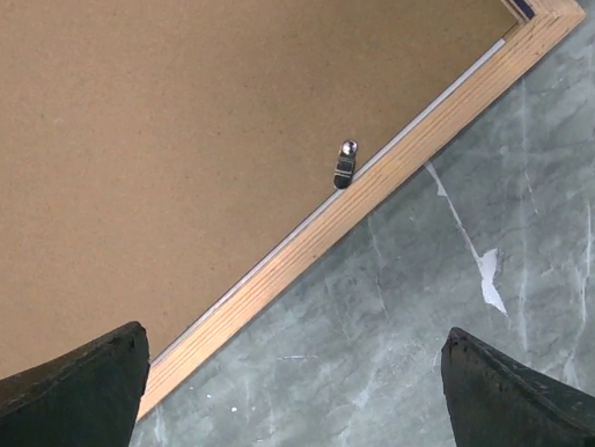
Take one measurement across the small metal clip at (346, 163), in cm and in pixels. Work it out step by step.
Real size ≈ 2.4 cm
Endpoints: (342, 189), (350, 140)
Apparent size = √((350 - 342)² + (189 - 140)²) = 50 px
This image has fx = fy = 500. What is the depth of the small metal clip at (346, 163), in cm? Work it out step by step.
Distance from the camera = focal length · real size / apparent size = 500 · 2.4 / 50 = 24.0 cm
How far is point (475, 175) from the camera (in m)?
0.237
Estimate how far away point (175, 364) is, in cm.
26.1
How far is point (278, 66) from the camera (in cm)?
24.0
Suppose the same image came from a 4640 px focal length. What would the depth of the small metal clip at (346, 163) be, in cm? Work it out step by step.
Distance from the camera = focal length · real size / apparent size = 4640 · 2.4 / 50 = 222.7 cm
